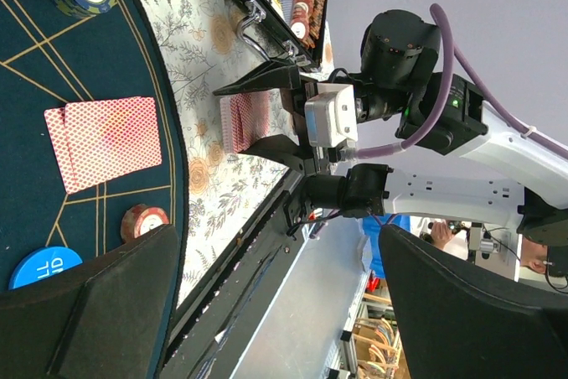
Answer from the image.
In this image, the blue disc at (52, 259) sits on the gripper's left.
For the fingertips to be even with the blue disc at (52, 259), the arm must advance 39 millimeters.
